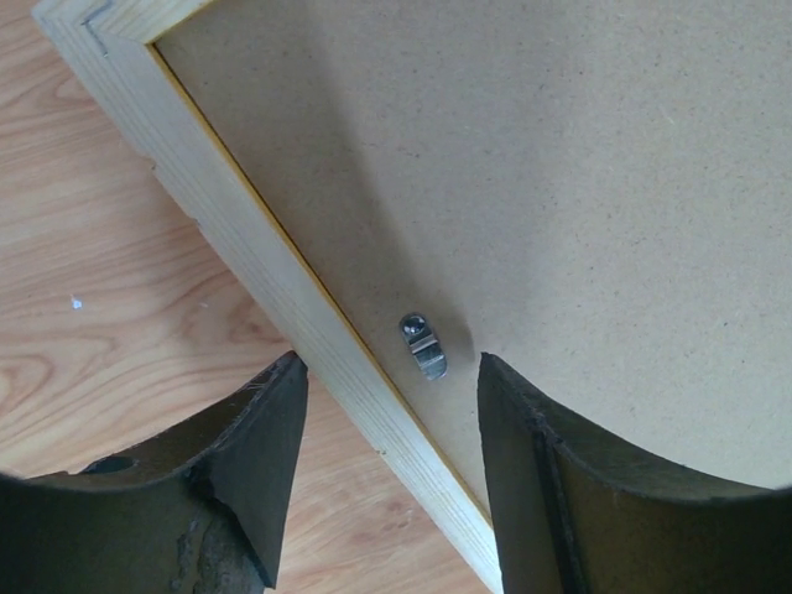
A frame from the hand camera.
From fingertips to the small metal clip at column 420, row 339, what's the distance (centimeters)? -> roughly 1.4 cm
